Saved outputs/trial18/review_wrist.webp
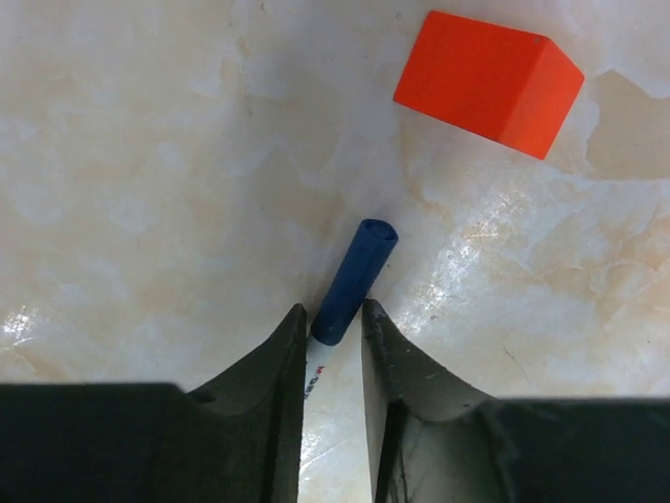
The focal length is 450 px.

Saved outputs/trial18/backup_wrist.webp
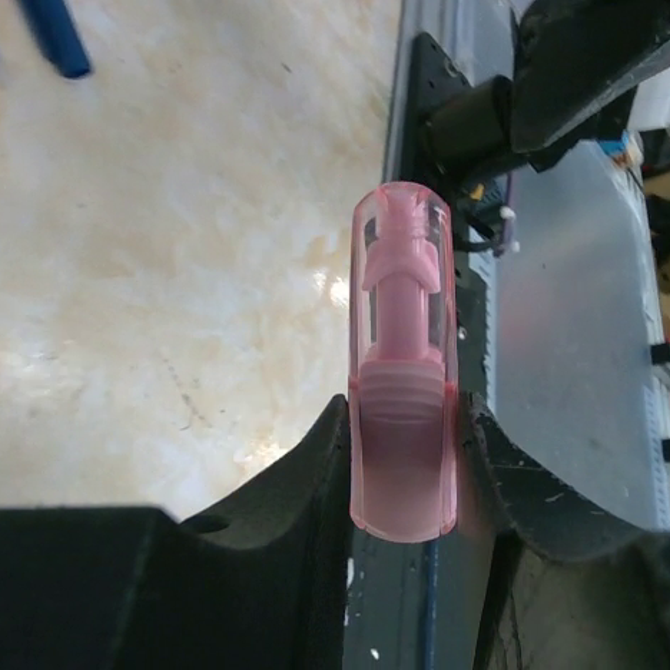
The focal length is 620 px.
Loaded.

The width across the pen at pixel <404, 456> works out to 2.3 cm.
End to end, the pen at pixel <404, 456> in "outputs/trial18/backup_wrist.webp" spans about 7.7 cm.
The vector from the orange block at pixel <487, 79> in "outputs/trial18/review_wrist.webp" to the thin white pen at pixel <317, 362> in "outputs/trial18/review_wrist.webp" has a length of 10.4 cm.
